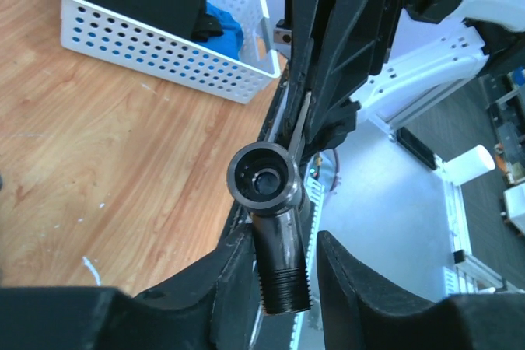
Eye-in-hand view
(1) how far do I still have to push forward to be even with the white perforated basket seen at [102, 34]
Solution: 318mm
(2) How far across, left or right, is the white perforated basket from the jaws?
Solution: left by 229mm
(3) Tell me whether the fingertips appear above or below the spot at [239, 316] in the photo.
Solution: above
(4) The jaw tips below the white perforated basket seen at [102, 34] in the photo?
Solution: yes
